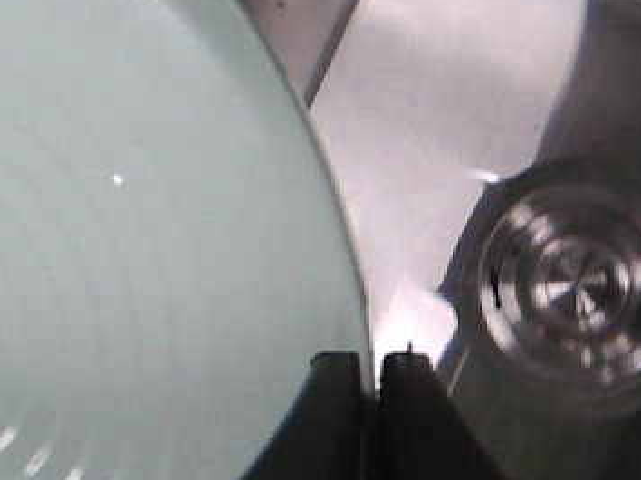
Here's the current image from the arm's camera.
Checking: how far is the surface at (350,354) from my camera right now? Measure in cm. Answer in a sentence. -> The camera sees the surface at (350,354) at a depth of 11.5 cm.
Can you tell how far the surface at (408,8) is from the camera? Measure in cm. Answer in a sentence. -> Along the camera's viewing axis, the surface at (408,8) is 54.7 cm out.
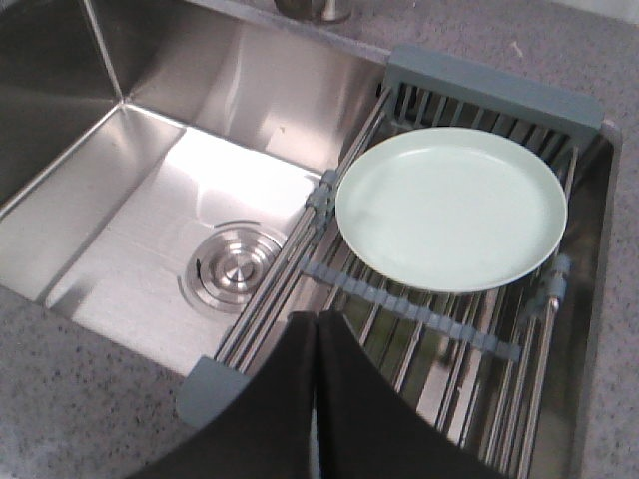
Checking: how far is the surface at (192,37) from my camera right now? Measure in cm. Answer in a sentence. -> The camera sees the surface at (192,37) at a depth of 55.5 cm.
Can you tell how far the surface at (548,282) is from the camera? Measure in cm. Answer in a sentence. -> Along the camera's viewing axis, the surface at (548,282) is 34.1 cm out.
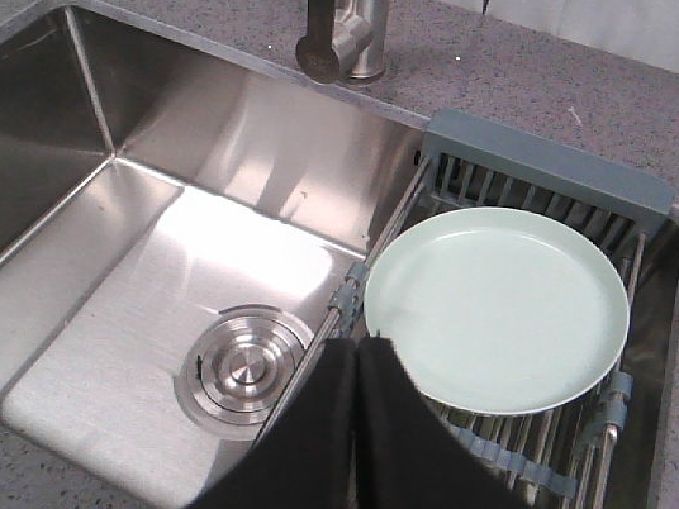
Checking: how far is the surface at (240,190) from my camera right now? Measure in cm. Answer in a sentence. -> The camera sees the surface at (240,190) at a depth of 68.5 cm.
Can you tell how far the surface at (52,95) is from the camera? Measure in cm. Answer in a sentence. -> Along the camera's viewing axis, the surface at (52,95) is 63.1 cm out.
